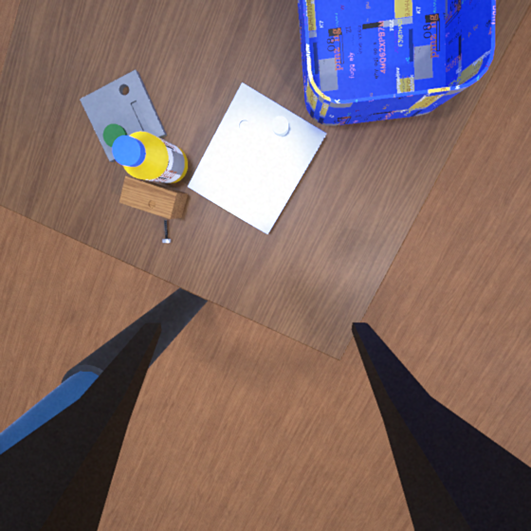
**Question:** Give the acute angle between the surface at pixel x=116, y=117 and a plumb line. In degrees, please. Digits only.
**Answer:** 90

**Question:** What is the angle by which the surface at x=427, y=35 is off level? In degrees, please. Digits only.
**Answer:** 0

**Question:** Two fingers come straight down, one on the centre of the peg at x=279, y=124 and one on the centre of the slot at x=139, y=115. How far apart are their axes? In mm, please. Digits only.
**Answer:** 189

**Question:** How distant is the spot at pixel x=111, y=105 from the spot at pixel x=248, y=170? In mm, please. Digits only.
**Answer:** 205

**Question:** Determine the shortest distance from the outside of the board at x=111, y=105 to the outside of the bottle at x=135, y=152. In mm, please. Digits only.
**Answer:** 9

